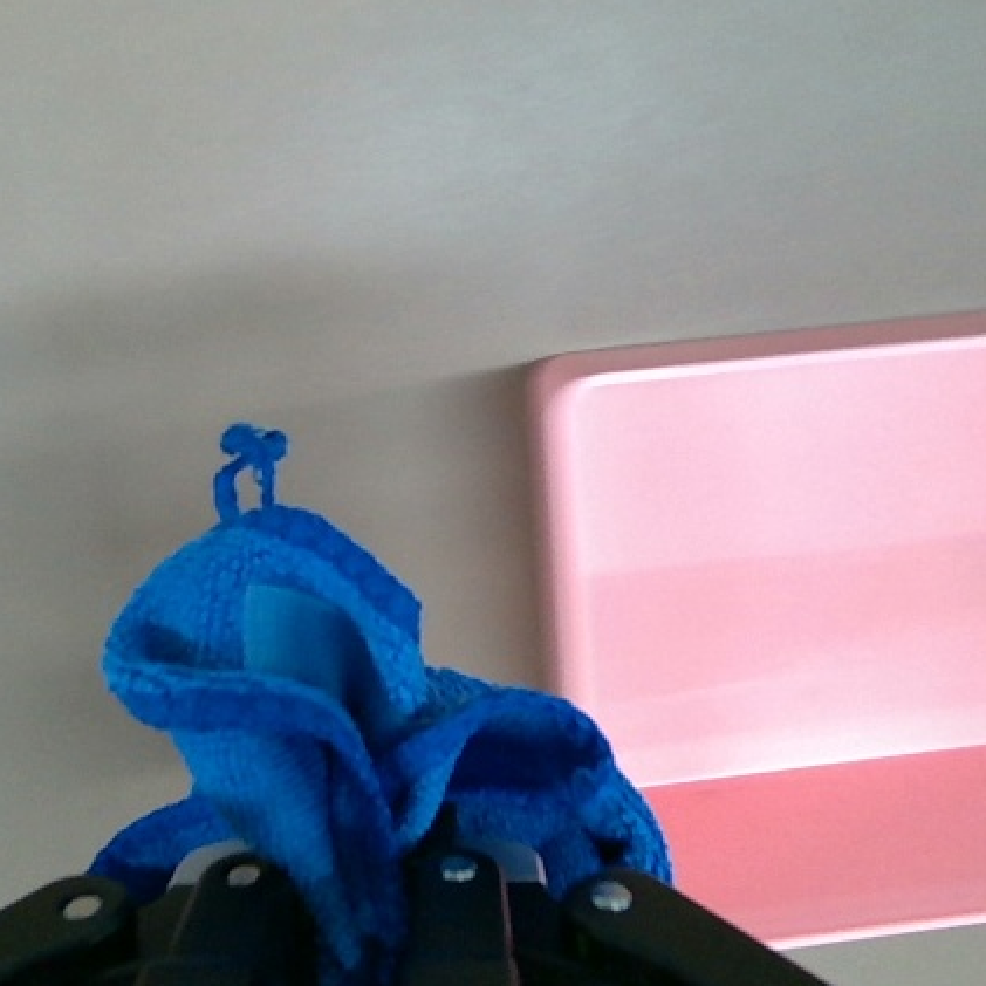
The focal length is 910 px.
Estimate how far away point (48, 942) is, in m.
0.102
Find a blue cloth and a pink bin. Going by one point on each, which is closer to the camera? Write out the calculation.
Blue cloth: at (268, 645), depth ≈ 13.3 cm
Pink bin: at (860, 563), depth ≈ 41.7 cm
Comparison: 13.3 < 41.7
Answer: blue cloth
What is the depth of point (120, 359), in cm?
37.1
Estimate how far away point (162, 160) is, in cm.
35.0
